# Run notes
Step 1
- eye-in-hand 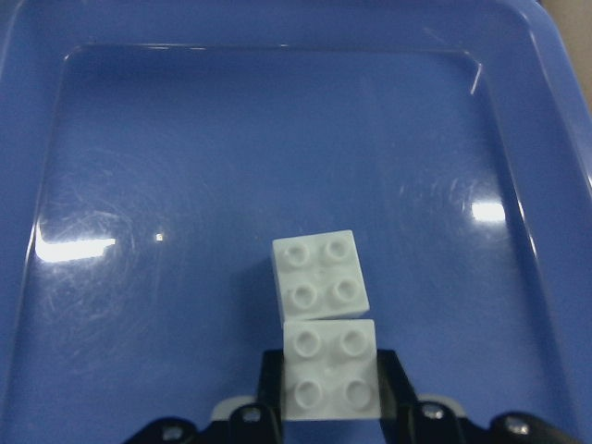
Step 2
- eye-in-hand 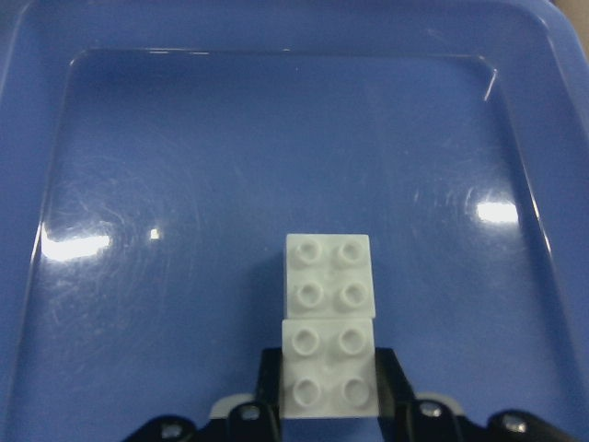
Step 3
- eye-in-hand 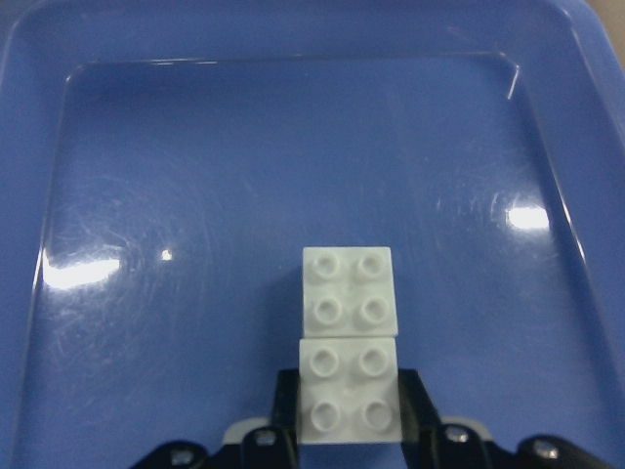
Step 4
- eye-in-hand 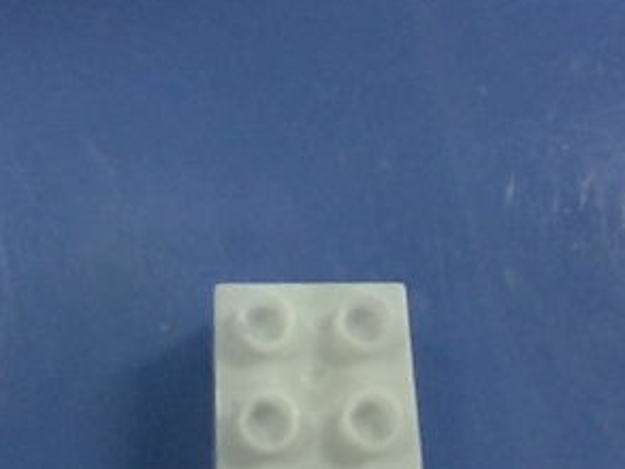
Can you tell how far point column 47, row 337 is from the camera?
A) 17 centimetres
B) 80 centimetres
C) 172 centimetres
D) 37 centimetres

A)

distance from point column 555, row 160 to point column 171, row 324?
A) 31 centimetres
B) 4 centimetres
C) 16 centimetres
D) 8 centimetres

D)

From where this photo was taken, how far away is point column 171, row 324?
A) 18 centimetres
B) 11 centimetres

A)

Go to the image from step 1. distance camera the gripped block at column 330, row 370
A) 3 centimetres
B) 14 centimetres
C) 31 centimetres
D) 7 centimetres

B)

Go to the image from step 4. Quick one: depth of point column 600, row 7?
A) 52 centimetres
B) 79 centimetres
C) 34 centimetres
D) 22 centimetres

D)

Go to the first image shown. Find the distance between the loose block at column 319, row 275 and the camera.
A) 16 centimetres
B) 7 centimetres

A)

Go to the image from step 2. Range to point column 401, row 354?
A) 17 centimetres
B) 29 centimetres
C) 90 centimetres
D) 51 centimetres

A)

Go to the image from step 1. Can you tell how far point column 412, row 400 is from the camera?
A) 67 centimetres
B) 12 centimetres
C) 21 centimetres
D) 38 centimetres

B)

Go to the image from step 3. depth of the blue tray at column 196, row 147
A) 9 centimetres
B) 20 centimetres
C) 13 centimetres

B)

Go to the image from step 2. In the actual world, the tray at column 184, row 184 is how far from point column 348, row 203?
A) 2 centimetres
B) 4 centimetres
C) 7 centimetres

C)

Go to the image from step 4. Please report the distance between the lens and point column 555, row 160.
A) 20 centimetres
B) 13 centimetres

A)

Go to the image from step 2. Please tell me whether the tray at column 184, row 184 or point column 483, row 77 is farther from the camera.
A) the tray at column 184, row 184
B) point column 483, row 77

B)

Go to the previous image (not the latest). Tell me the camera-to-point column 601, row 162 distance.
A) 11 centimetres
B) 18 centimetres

B)

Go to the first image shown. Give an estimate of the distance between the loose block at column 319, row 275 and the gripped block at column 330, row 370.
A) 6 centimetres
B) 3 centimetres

B)

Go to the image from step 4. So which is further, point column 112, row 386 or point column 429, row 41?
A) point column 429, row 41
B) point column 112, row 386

A)

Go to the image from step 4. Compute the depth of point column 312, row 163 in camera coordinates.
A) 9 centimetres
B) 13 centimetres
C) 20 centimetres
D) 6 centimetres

C)

